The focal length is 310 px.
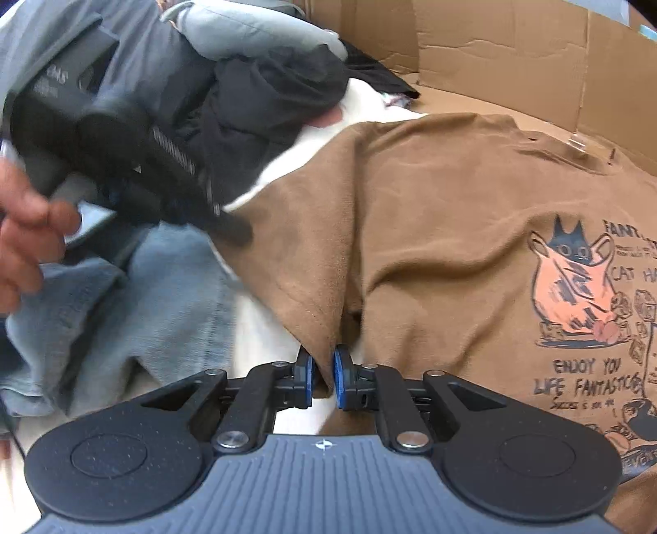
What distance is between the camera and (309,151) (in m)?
0.288

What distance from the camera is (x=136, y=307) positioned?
185 millimetres

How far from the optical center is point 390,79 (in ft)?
1.266

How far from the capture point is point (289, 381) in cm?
9.3

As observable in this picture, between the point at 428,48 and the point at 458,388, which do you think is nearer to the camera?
the point at 458,388

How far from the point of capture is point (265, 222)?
7.17 inches

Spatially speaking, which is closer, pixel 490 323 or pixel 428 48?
pixel 490 323

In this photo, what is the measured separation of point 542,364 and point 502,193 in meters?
0.159

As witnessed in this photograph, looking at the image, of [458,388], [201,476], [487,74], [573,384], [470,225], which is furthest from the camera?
[487,74]

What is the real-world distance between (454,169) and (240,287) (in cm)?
21.7

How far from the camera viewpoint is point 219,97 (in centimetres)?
27.8

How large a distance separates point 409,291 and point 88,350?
0.232 metres

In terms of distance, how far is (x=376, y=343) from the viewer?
164 millimetres

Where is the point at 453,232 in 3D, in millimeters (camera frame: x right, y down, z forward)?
(89, -36, 209)

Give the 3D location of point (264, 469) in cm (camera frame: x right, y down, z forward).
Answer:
(-1.3, 3.6, 4.9)

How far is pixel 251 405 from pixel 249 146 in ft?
0.918

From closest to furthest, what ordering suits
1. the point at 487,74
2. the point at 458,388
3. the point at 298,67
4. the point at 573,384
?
the point at 458,388 < the point at 573,384 < the point at 298,67 < the point at 487,74

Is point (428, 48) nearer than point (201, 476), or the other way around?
point (201, 476)

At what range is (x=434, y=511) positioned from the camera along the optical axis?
0.125 ft

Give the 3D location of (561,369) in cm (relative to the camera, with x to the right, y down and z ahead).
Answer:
(13.7, 5.3, 13.8)

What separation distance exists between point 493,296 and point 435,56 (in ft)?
1.488

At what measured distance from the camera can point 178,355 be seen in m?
0.170

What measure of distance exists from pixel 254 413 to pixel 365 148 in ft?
0.897
